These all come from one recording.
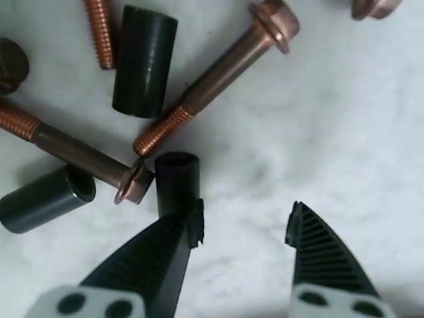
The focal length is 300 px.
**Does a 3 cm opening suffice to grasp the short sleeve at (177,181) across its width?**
yes

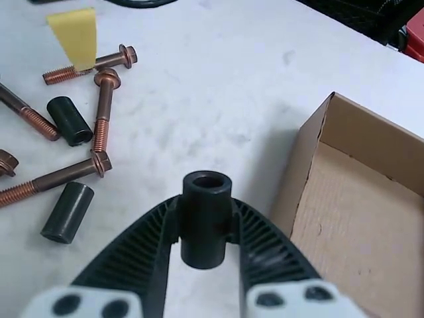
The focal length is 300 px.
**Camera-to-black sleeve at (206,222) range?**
12 cm

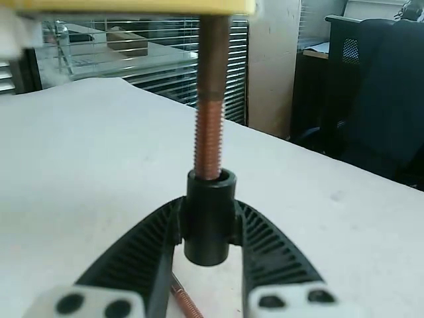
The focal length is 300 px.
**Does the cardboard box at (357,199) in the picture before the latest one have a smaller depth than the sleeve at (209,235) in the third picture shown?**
no

